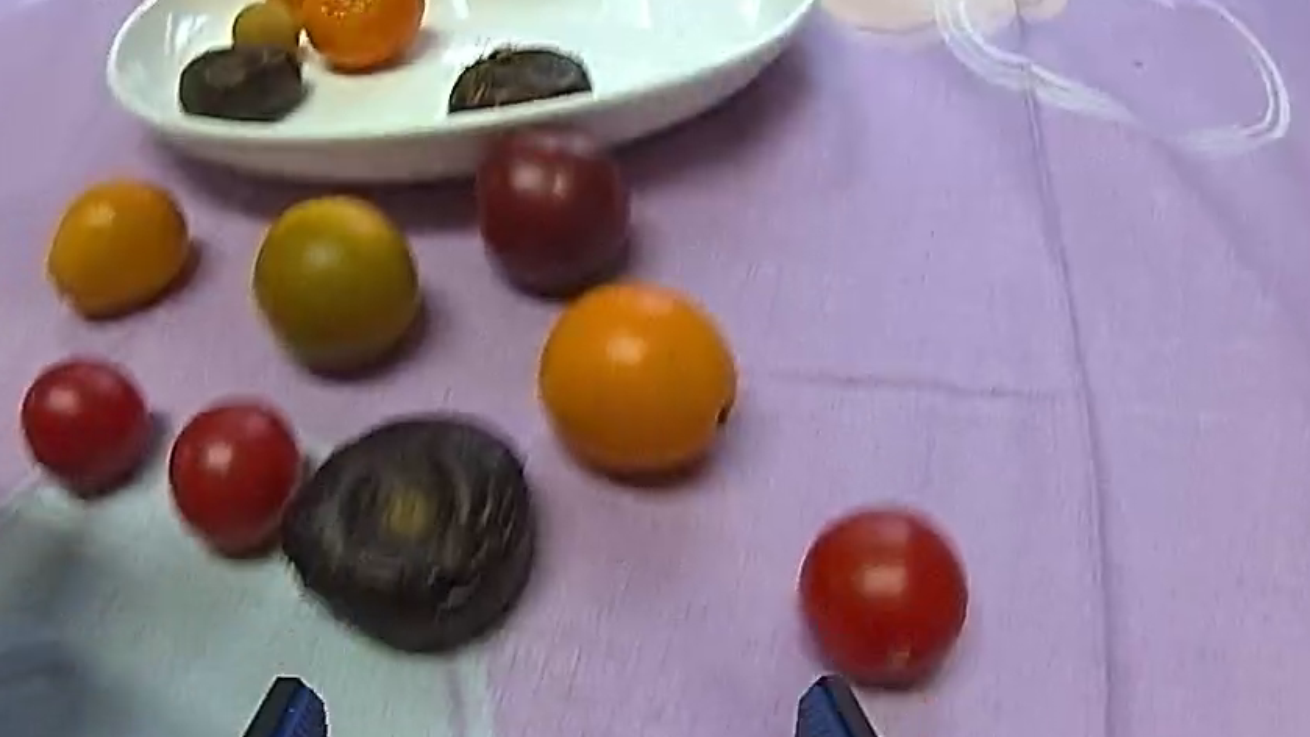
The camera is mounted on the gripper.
Which way, right or left in the camera view, would the dark wrinkled fruit seen at (x=406, y=533) need to slide to close the horizontal gap with the dark red tomato seen at (x=884, y=583)? -> right
If paper is unrolled rightward across the image from beyond both, which of the dark red tomato seen at (x=884, y=583) or the dark wrinkled fruit seen at (x=406, y=533) vanishes under it second? -> the dark red tomato
